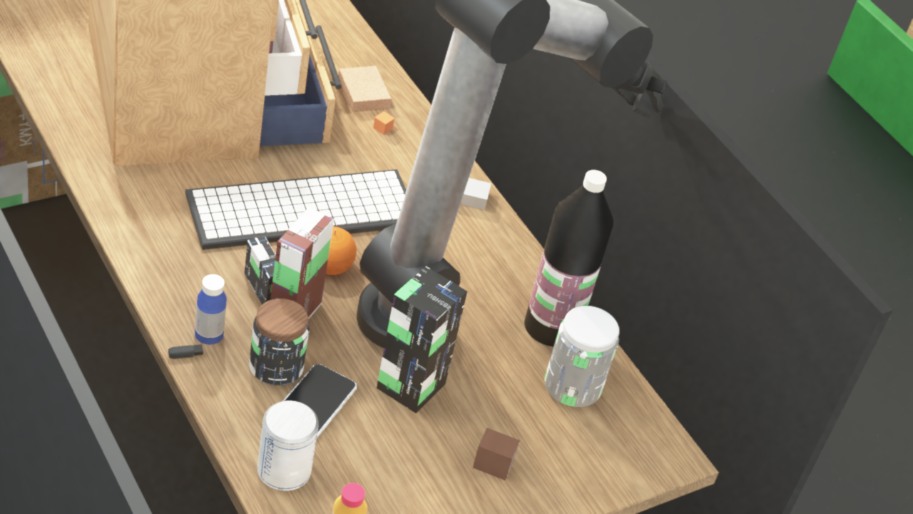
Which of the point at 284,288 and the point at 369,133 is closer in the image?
the point at 284,288

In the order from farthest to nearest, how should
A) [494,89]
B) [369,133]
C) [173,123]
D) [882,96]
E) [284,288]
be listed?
1. [882,96]
2. [369,133]
3. [173,123]
4. [284,288]
5. [494,89]

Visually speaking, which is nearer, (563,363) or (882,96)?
(563,363)

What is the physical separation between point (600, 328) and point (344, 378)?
38.0 centimetres

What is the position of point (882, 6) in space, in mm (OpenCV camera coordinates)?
(1271, -746, 4755)

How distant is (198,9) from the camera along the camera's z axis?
2412 mm

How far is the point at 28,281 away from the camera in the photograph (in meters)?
2.119

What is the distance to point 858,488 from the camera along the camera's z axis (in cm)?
337.0

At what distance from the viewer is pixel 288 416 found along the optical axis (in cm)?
212.7

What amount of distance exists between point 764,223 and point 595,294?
52.8 centimetres

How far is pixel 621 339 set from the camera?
2820 mm

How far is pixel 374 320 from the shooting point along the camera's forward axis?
2382 millimetres

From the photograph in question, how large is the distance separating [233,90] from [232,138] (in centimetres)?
10.0

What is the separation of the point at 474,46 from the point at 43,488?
904mm

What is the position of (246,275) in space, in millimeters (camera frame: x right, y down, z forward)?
(-323, 28, 2450)

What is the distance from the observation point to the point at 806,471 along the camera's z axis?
8.077 ft

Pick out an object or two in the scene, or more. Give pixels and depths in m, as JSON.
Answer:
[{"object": "block", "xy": [496, 454], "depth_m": 2.221}, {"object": "can", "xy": [287, 445], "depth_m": 2.102}]

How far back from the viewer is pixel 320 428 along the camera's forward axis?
2.252 metres
